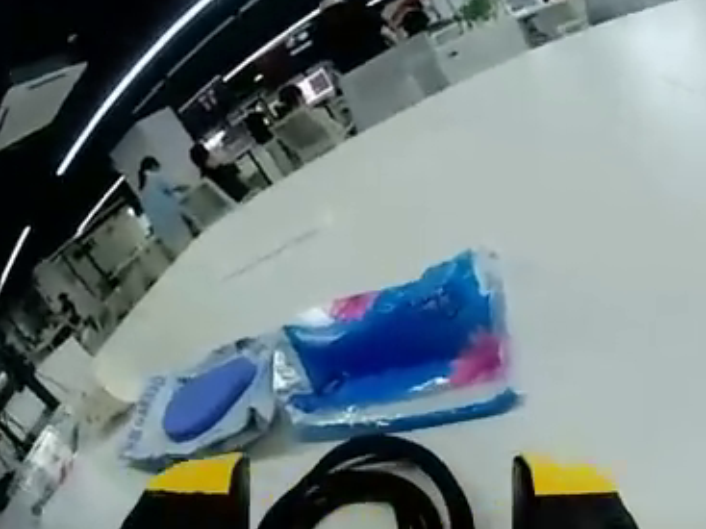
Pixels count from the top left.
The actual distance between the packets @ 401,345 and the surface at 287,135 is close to 9.9 feet.
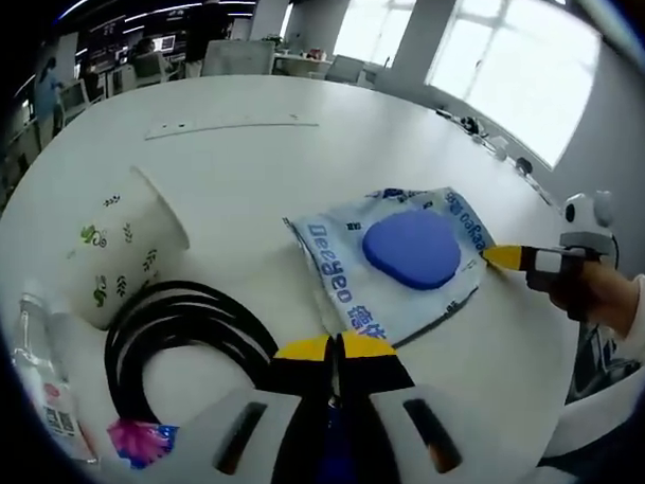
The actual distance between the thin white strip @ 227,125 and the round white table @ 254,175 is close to 0.5 feet.
